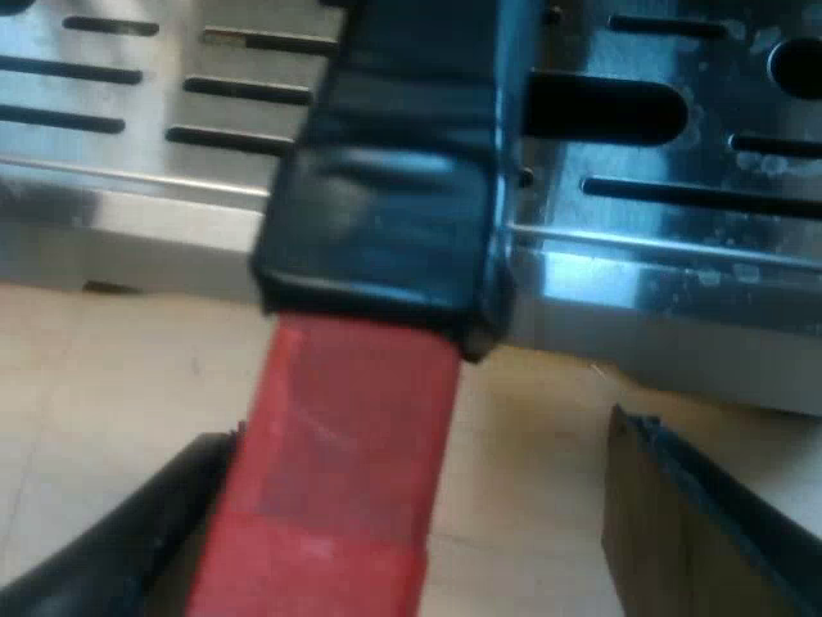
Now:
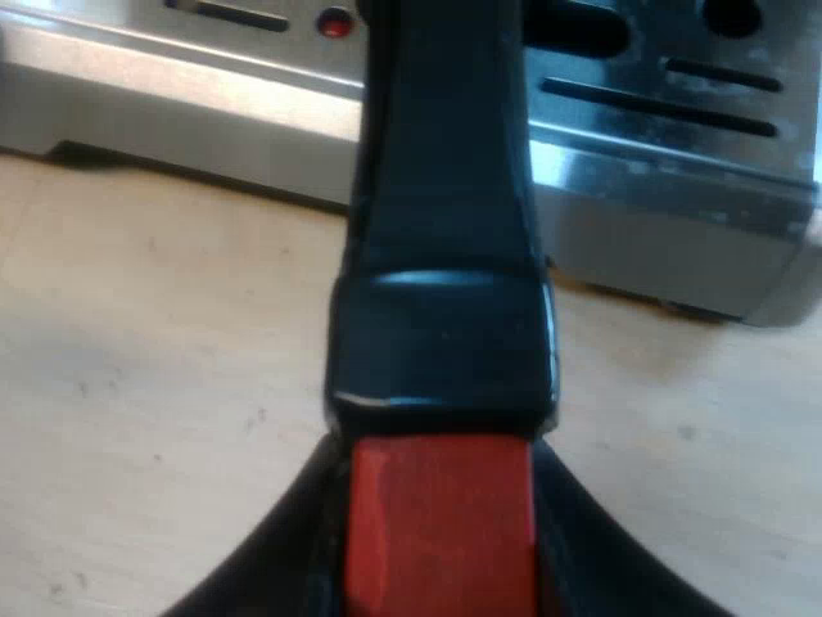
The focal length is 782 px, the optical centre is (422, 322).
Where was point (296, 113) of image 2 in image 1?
hidden
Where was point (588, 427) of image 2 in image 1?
hidden
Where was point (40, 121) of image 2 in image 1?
[63, 266]
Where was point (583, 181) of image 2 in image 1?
[646, 298]
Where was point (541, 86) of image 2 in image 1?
[584, 188]
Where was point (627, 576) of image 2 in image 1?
on the gripper
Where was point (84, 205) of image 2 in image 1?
[122, 332]
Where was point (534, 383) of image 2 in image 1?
on the gripper
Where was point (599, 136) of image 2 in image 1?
[660, 244]
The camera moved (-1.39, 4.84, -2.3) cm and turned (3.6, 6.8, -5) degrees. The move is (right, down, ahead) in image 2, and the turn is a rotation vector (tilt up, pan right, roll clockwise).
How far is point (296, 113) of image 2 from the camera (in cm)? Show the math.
Match in image 1: hidden, so can't triangulate
Depth by eye ≈ 22.0 cm
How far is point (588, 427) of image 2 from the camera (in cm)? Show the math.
Match in image 1: hidden, so can't triangulate
Depth by eye ≈ 24.5 cm
